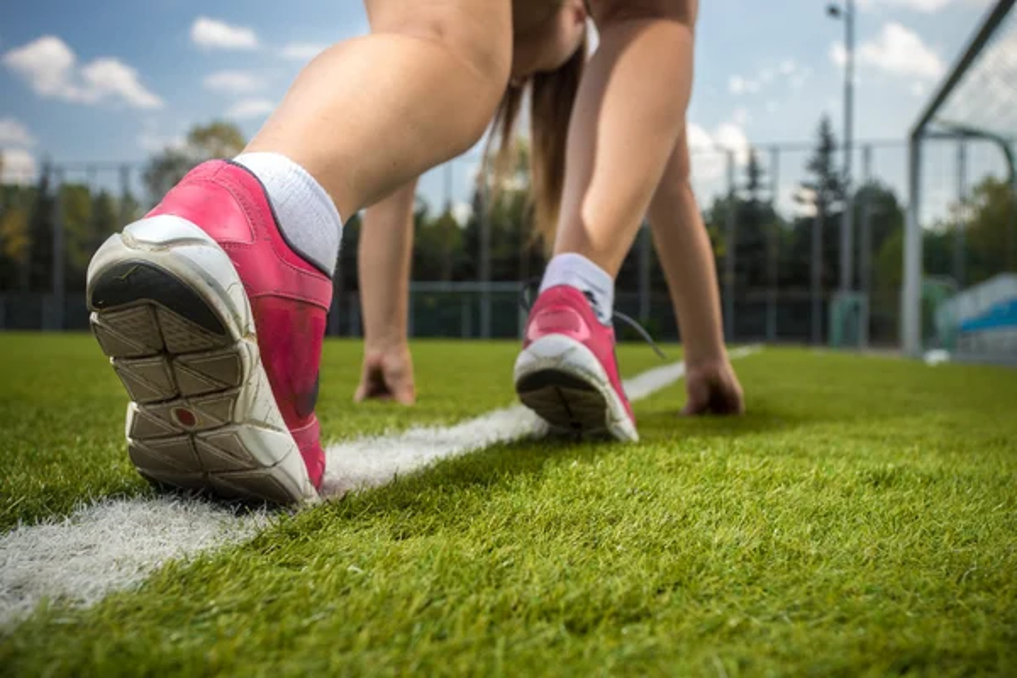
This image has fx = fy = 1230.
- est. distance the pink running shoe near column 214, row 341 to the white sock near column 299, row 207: 0.114 meters
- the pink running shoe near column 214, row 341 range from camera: 0.748 meters
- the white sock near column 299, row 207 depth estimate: 0.808 meters
